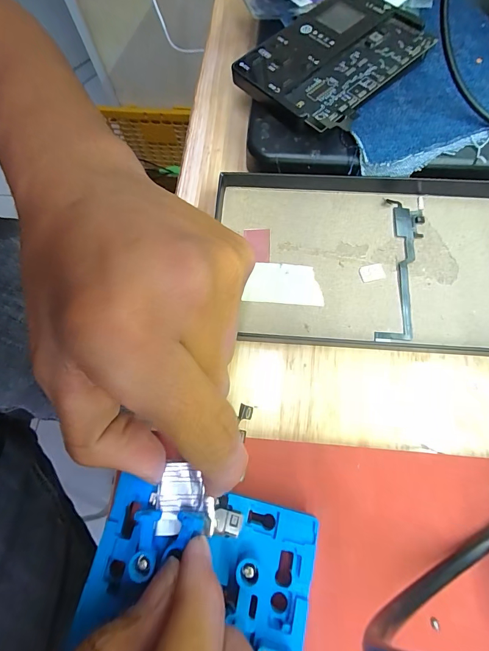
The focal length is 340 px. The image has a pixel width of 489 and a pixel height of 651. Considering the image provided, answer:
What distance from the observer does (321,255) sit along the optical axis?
18.9cm

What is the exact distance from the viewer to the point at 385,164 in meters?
0.178

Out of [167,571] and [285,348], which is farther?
[285,348]

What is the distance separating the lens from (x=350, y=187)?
193 millimetres

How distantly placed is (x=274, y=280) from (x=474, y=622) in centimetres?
15.7

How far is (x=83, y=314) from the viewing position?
3.21 inches

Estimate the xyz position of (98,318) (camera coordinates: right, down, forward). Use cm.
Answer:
(-3.4, -0.2, 8.1)

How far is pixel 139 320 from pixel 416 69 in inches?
9.08

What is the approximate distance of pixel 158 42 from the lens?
520 mm

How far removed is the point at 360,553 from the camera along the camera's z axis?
147 mm

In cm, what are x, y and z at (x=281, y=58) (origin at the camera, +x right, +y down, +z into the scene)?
(2.3, -16.4, 19.0)

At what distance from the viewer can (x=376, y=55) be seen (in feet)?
0.607

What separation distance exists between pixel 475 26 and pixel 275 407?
273 mm

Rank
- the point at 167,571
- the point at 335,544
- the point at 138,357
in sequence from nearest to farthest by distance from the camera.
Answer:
the point at 138,357 → the point at 167,571 → the point at 335,544

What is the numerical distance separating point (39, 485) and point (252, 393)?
0.333 m

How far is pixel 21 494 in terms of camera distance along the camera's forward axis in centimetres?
36.7

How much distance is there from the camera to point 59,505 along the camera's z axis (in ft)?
1.263

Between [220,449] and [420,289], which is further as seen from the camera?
[420,289]

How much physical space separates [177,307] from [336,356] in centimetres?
10.9

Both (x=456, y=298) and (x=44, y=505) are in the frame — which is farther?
(x=44, y=505)

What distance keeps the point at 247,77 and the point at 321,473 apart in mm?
215

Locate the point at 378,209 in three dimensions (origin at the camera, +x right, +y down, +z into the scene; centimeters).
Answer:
(7.9, -7.0, 19.5)

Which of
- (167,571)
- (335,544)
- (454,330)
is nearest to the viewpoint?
(167,571)
